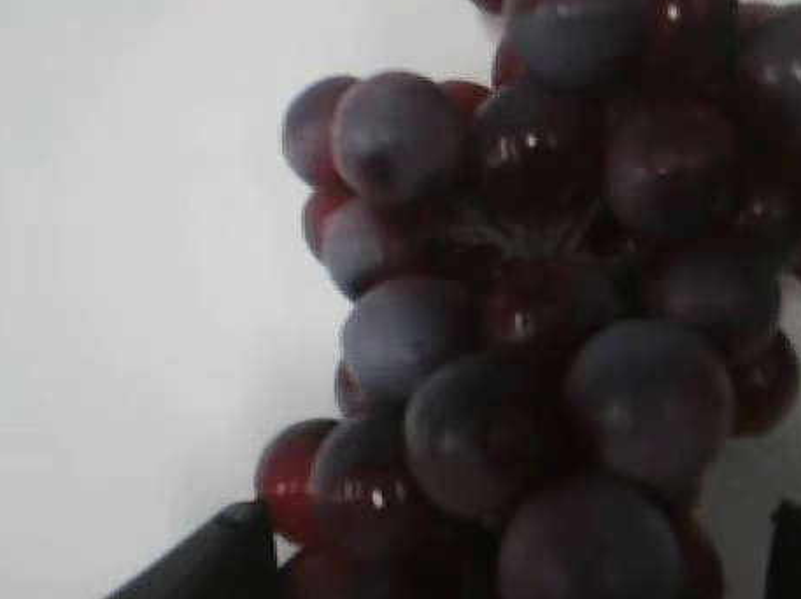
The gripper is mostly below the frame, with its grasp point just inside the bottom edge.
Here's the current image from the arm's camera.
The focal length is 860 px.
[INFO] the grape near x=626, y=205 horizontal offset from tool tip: Right by 0.5 in.
